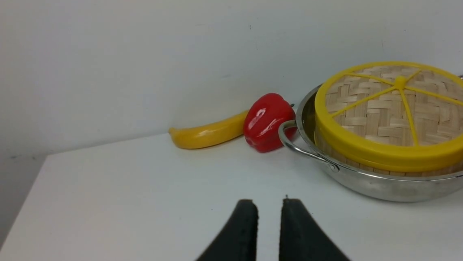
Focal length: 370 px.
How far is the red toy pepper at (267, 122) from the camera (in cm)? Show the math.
Real span ~ 9.3 cm
Endpoints: (255, 149), (280, 96)
Span in pixels = sqrt((280 - 255)**2 + (149 - 96)**2) = 59 px
Depth = focal length * real span / span in pixels = 370 * 9.3 / 59 = 58.3 cm
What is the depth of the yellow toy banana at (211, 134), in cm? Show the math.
Real span ~ 3.6 cm
Endpoints: (209, 124), (214, 145)
Span in pixels = sqrt((214 - 209)**2 + (145 - 124)**2) = 22 px
Depth = focal length * real span / span in pixels = 370 * 3.6 / 22 = 60.5 cm
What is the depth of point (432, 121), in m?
0.450
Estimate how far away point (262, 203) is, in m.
0.502
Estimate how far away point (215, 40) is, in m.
0.585
